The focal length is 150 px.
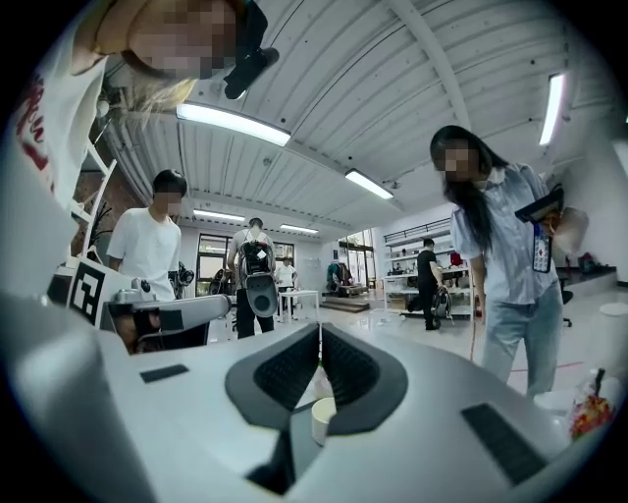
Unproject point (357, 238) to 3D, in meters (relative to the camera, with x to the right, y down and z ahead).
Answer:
(1.869, -0.522, 6.545)

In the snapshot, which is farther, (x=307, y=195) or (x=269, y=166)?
(x=307, y=195)

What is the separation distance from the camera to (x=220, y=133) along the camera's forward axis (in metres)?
1.505

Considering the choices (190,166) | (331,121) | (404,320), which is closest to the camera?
(331,121)

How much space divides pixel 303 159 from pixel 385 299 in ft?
12.086

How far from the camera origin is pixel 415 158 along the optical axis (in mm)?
2039

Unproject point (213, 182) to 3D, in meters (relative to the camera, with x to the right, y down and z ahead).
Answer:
(-2.063, -1.356, 2.481)

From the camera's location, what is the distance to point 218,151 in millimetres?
1809

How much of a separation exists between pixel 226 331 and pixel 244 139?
358.1 cm

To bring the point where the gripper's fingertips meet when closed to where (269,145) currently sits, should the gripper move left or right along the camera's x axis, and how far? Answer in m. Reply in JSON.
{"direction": "left", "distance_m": 0.647}

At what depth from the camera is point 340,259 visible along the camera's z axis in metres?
6.164

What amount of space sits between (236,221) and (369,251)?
566.7cm

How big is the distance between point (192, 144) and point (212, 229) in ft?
11.658

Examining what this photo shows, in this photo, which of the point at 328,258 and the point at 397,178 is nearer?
the point at 397,178

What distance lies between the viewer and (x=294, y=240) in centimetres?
575.5

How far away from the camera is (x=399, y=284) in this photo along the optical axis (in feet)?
11.153

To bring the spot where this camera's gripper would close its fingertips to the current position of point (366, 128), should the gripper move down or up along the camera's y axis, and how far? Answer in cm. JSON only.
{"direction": "up", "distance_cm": 167.6}

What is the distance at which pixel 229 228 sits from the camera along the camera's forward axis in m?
4.703

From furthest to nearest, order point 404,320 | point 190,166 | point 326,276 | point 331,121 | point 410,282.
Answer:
point 326,276, point 410,282, point 404,320, point 190,166, point 331,121

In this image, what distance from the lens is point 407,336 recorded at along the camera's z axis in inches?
81.66

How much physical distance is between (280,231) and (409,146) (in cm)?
471.0

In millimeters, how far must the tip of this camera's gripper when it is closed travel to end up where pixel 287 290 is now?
3813

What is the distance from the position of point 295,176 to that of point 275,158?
1.842 ft

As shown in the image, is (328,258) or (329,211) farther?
(328,258)

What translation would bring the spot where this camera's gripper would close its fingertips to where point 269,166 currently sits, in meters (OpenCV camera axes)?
(-0.799, -1.485, 2.191)

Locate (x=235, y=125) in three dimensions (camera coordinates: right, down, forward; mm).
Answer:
(-816, -1267, 1136)

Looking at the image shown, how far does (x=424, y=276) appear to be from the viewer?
2.164 metres
